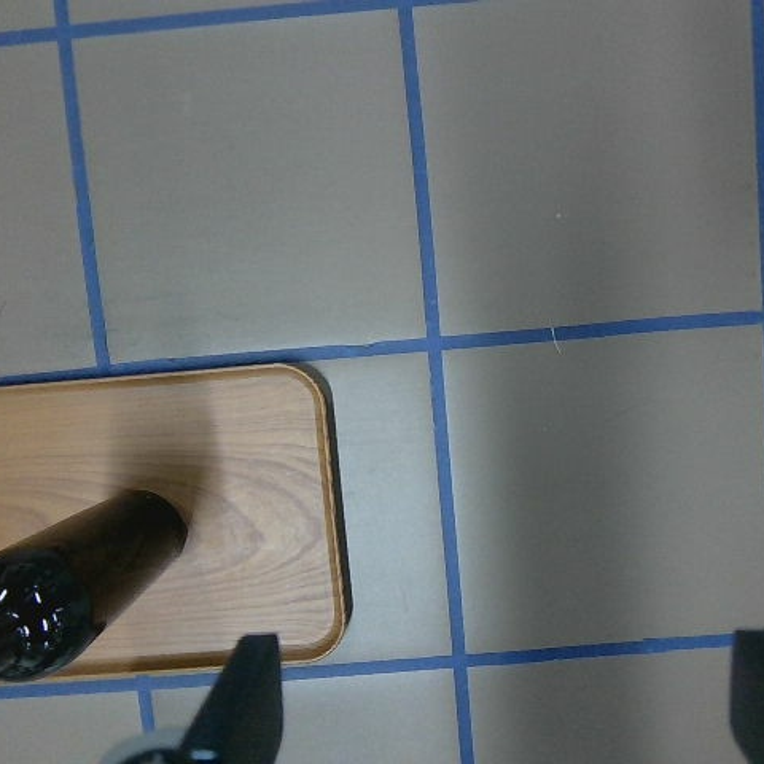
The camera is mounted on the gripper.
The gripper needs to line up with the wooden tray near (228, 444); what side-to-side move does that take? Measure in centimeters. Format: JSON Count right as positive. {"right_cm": -17.2}
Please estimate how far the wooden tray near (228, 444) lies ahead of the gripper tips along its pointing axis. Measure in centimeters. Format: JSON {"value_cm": 38.3}
